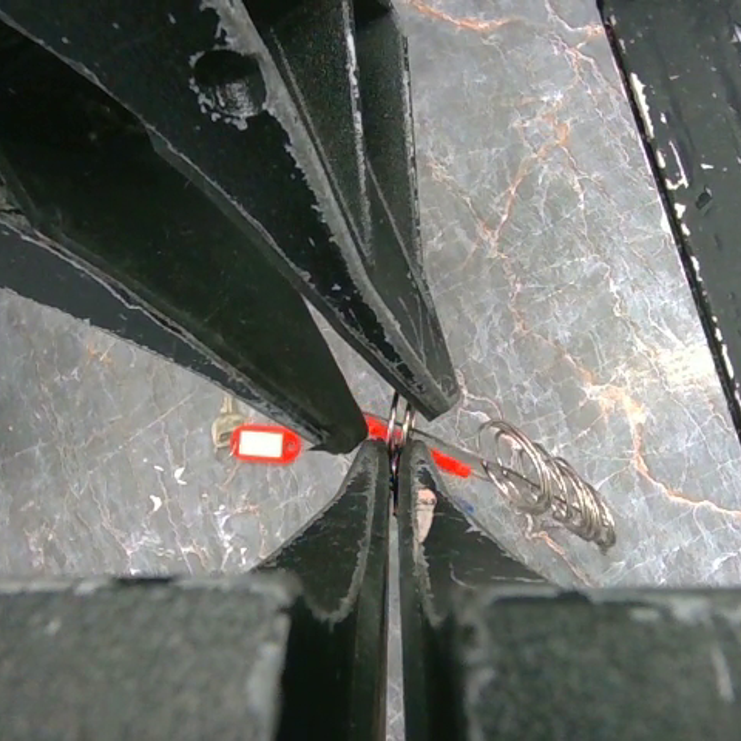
[request] How far left/right must the TCP travel to sit in line with the red-tagged key located at column 264, row 443? Don't use digits.
[reply] Eight centimetres left
[request] How far past the fingertips, in the pointing direction, is the red-tagged key located at column 264, row 443? Don't use digits.
[reply] Fifteen centimetres
